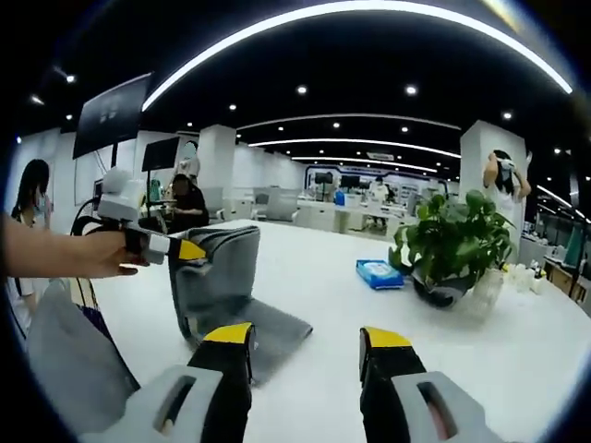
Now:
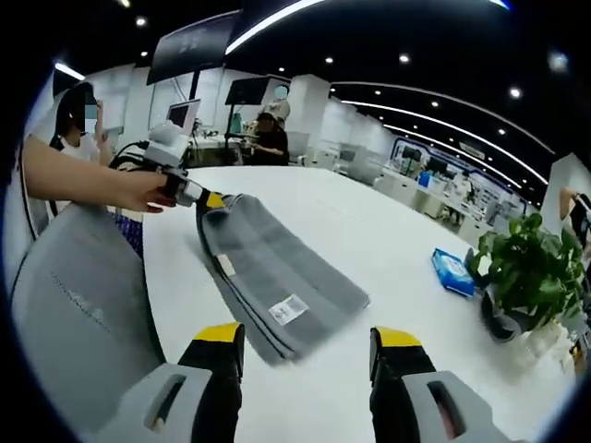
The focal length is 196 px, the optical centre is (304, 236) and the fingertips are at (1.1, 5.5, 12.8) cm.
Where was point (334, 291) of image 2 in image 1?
[280, 327]
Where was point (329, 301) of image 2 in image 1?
[277, 335]
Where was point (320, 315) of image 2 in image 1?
[268, 349]
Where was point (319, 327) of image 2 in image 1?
[270, 358]
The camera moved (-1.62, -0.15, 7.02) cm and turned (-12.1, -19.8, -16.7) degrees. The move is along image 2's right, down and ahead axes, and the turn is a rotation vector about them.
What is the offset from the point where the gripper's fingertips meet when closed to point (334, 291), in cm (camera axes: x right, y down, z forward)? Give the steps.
Match in image 1: (280, 327)
Lens distortion: too large to triangulate
Depth by eye ≈ 29.4 cm
Right of the camera ≈ 4.8 cm
Down from the camera ≈ 8.5 cm
From the fingertips = (right, down, depth) − fingertips = (4.8, 8.5, 29.4) − (1.1, 5.5, 12.8) = (3.7, 3.0, 16.6) cm
Between the fingers? no
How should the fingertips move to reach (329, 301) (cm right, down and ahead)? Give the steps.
Match in image 1: (277, 335)
Lens distortion: too large to triangulate
Depth by eye ≈ 27.6 cm
Right of the camera ≈ 3.8 cm
Down from the camera ≈ 9.5 cm
From the fingertips = (right, down, depth) − fingertips = (3.8, 9.5, 27.6) − (1.1, 5.5, 12.8) = (2.7, 4.0, 14.8) cm
Between the fingers? no
